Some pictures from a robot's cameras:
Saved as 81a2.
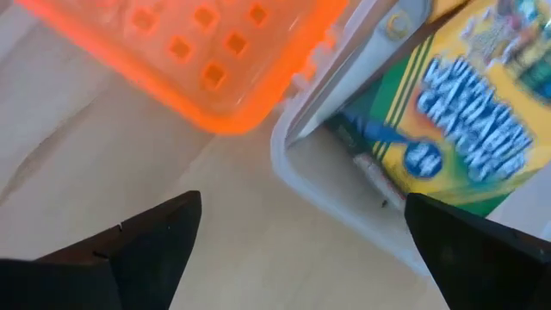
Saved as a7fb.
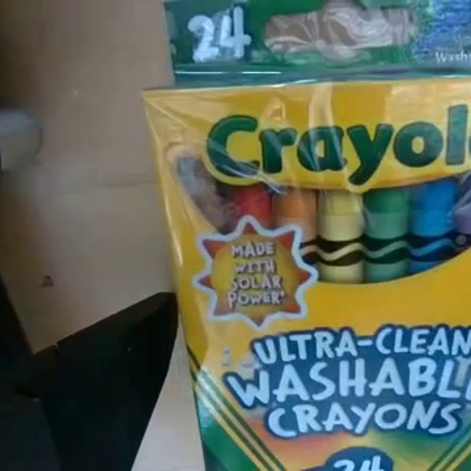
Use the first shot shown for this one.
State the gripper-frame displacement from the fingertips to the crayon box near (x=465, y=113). Travel 2.5 inches right, 1.4 inches up and 0.5 inches forward.
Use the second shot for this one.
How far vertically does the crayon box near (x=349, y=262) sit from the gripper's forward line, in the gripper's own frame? Looks like 1.0 inches up.
